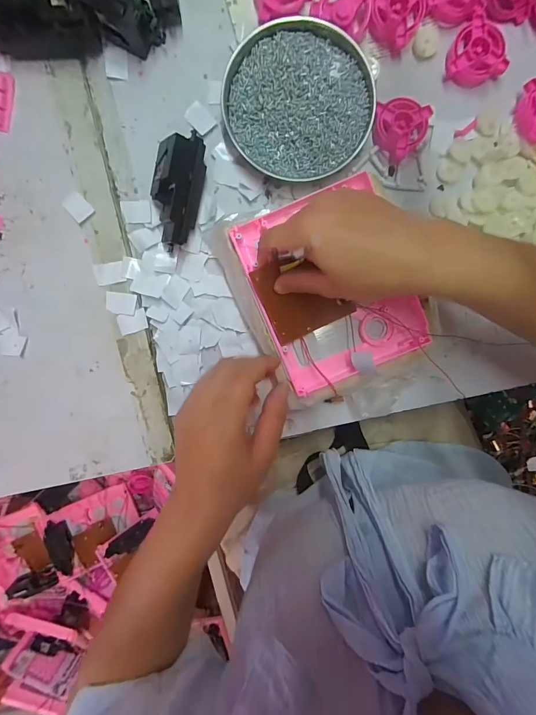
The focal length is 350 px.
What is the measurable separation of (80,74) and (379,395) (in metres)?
0.414

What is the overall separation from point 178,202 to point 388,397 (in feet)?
0.864

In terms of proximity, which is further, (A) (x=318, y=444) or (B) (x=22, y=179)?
(A) (x=318, y=444)

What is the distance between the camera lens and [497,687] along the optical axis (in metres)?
0.167

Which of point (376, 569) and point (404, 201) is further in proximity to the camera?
point (404, 201)

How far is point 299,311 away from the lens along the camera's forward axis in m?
0.309

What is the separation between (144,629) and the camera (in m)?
0.290

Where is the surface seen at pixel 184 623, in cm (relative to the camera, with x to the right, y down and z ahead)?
(-7.6, 24.5, 32.4)

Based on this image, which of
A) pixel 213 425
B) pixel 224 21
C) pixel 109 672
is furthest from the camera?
pixel 224 21

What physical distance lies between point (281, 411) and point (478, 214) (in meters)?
0.273

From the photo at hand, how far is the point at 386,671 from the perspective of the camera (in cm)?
18.9

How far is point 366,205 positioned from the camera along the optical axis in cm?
23.5

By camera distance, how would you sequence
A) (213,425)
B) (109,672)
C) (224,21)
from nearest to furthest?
(213,425)
(109,672)
(224,21)

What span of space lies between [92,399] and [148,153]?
24.9cm

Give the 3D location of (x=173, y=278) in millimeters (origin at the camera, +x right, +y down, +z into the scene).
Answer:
(-95, -80, 347)

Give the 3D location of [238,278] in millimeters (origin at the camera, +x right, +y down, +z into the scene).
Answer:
(-27, -74, 320)

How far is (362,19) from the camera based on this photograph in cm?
30.7

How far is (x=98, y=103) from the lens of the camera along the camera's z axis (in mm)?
328

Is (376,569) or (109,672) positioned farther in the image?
(109,672)

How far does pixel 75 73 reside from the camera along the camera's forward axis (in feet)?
1.060

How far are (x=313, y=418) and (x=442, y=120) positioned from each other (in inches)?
12.67

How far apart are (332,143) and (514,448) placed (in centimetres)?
70.1

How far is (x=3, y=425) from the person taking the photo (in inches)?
14.29
